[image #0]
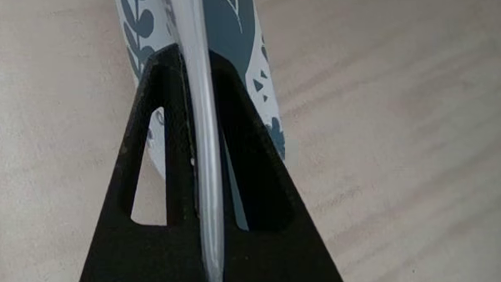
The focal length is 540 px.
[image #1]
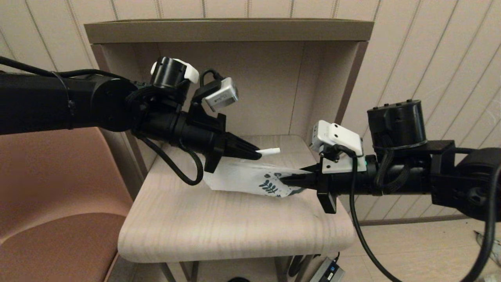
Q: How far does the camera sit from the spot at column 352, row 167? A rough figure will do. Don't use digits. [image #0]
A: Two hundred twenty-two millimetres.
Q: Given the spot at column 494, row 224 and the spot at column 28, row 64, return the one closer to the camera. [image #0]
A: The spot at column 28, row 64.
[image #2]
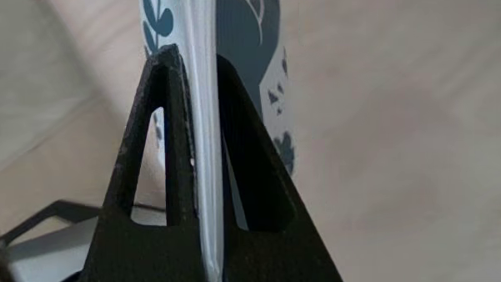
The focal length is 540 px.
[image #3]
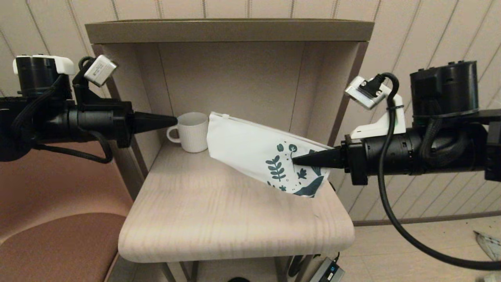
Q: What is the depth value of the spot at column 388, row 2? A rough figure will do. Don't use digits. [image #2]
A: Two hundred eighty-three millimetres.
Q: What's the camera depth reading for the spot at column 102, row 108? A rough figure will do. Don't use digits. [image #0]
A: One hundred ninety-four millimetres.
